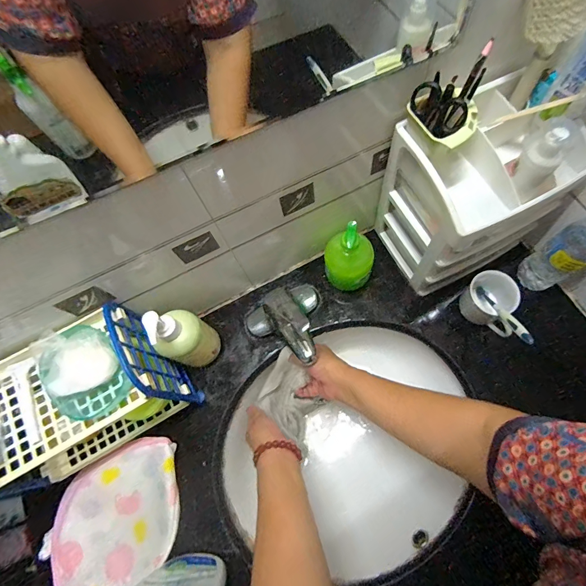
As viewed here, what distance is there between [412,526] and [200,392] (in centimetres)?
40.4

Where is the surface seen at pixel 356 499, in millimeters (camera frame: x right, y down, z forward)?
(113, 354, 619)

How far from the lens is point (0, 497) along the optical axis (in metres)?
0.672

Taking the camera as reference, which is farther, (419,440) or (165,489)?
(165,489)

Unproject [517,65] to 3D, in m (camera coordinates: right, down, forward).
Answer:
(0.294, -0.299, 0.420)

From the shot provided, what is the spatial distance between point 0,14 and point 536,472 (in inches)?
33.77

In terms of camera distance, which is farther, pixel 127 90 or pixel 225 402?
pixel 127 90

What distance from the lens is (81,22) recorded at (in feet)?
2.184

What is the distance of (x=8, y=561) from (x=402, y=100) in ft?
3.100

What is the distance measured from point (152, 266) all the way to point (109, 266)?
0.245 ft

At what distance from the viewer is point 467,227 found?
422 mm

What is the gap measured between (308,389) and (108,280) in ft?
1.133

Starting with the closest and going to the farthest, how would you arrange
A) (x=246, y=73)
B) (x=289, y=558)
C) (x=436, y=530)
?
1. (x=289, y=558)
2. (x=436, y=530)
3. (x=246, y=73)

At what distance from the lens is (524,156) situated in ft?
1.296

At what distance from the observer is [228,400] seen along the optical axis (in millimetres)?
621

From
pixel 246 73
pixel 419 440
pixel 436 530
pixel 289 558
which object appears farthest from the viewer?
pixel 246 73

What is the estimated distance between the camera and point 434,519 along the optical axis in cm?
55.6

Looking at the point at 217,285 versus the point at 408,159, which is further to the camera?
the point at 217,285

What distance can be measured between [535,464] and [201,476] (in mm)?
469

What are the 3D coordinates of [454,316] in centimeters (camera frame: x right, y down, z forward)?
(29.7, 4.2, 61.9)

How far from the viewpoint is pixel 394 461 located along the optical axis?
64.2cm

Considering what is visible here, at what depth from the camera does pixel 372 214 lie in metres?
0.657

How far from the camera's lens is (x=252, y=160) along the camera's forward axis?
2.124 feet
